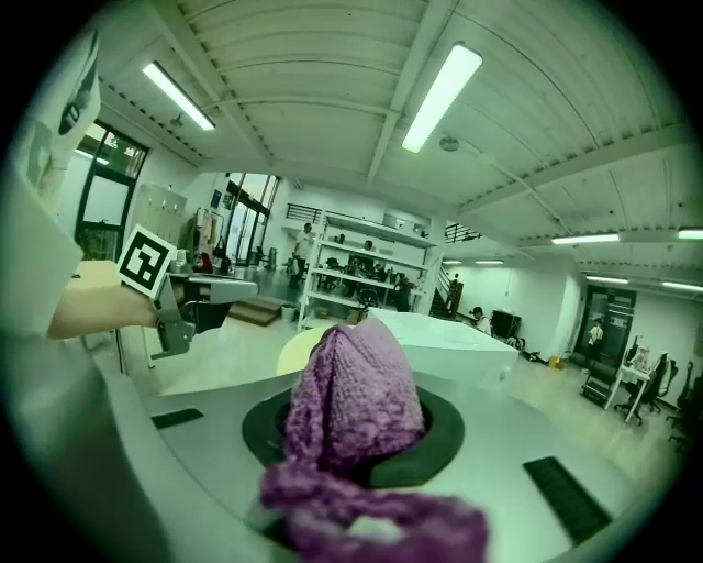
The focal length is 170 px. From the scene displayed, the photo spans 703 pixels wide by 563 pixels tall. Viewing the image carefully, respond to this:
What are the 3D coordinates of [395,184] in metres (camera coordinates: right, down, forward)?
(0.767, -1.893, 2.847)

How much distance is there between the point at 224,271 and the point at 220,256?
430mm

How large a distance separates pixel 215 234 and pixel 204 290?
4763 millimetres

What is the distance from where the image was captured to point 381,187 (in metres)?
2.856

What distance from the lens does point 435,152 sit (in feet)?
5.742

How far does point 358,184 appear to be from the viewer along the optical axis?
2811mm

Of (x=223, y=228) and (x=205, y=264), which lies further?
(x=223, y=228)

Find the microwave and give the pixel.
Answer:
(439,341)

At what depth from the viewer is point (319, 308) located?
2.926 metres

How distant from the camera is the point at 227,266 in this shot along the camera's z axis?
13.427 ft

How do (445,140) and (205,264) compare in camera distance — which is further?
(205,264)

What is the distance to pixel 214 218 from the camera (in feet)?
10.703

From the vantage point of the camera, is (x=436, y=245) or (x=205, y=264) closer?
(x=436, y=245)

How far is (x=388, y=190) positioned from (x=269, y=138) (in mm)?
2266

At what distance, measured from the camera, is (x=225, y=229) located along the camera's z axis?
4.473 m

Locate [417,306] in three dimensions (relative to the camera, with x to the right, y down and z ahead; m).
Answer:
(1.210, 0.447, 3.103)

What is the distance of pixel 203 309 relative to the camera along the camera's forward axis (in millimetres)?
187

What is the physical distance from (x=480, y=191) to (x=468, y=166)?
0.689 m
